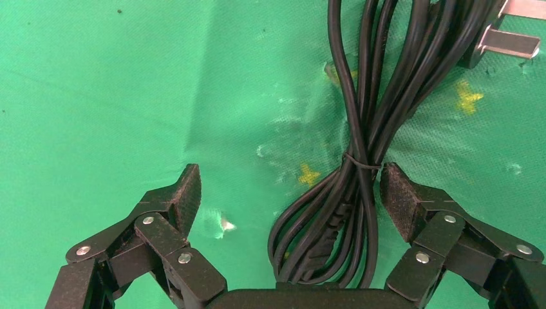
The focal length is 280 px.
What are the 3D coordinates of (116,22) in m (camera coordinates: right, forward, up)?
(-0.095, 0.168, 0.082)

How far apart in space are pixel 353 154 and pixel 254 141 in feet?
0.186

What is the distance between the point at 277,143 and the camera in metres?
0.162

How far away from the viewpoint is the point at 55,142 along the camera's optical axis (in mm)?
204

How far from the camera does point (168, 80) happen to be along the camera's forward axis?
168mm

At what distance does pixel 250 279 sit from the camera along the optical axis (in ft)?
0.646

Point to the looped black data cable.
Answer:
(360,142)

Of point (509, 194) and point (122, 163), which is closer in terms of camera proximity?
point (509, 194)

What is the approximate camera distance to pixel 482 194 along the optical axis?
146 mm

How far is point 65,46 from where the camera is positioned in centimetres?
18.1

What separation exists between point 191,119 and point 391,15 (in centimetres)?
12.0

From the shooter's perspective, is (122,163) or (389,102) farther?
(122,163)

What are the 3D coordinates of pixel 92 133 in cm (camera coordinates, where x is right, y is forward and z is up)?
(-12.7, 19.4, 1.7)

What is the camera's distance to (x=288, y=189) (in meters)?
0.172

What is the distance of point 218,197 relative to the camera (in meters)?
0.183

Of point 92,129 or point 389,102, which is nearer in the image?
point 389,102

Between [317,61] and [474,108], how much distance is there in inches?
3.20

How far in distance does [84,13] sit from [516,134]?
25.0 cm
